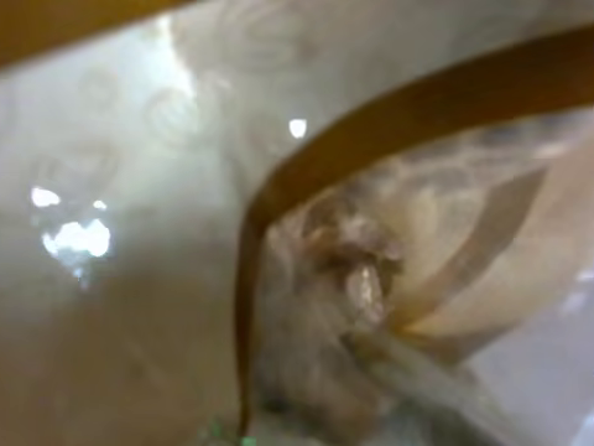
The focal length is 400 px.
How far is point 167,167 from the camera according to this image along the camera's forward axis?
0.103m

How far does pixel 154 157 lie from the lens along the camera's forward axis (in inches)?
3.99

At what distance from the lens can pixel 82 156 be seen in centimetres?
9.4

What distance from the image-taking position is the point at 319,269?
0.402 feet

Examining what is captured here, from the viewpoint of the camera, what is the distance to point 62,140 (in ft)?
0.301

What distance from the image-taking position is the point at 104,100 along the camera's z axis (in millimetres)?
93

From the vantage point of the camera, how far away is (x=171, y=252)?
0.107 metres

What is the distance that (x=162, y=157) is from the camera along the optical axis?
0.102 m

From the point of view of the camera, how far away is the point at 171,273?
10.8cm

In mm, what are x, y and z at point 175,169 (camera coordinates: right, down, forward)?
(-32, -14, 104)
